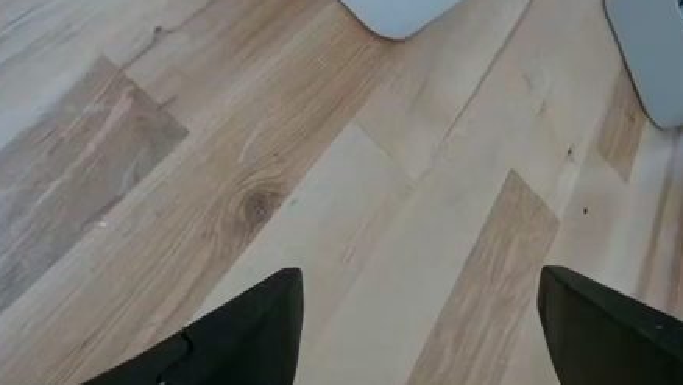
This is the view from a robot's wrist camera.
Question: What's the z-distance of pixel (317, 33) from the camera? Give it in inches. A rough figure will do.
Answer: Estimated at 9 in.

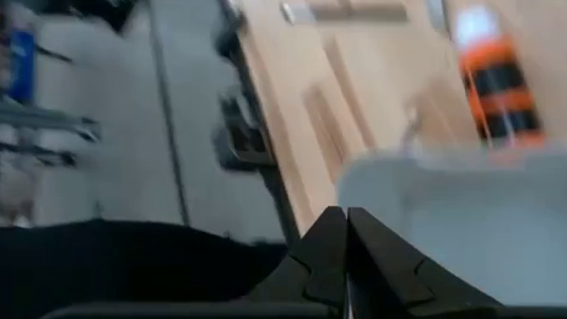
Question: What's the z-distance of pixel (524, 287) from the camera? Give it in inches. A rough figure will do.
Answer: Estimated at 9 in.

